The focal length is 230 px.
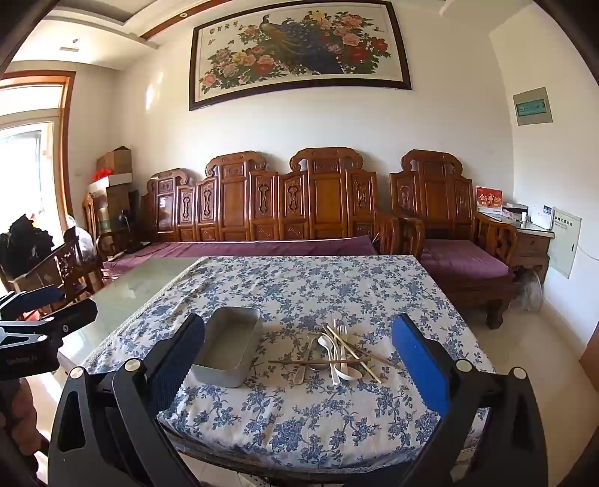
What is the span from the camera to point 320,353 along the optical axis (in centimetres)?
46.3

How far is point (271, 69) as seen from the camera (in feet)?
4.488

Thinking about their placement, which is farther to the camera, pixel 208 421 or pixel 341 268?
pixel 341 268

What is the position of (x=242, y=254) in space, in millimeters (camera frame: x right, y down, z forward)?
(-343, 13, 1398)

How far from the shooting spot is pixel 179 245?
1678mm

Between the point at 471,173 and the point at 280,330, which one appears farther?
the point at 471,173

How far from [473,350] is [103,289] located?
1.331 metres

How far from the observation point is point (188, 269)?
3.029 ft

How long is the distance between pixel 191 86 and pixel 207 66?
0.239 metres

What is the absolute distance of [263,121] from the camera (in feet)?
5.076

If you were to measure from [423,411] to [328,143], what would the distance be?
64.82 inches

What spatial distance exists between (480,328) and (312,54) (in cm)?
225.3

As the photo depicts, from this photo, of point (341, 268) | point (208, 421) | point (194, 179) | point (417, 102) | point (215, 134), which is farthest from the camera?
point (194, 179)

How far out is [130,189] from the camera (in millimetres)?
1884

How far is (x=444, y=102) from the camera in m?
1.244

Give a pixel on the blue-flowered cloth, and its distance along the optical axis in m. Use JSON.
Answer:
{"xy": [337, 423], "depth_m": 0.295}

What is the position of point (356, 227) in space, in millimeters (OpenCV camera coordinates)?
(411, -179, 1568)

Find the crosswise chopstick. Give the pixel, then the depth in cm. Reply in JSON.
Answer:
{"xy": [319, 362], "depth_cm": 42.1}

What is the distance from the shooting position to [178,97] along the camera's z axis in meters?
1.538
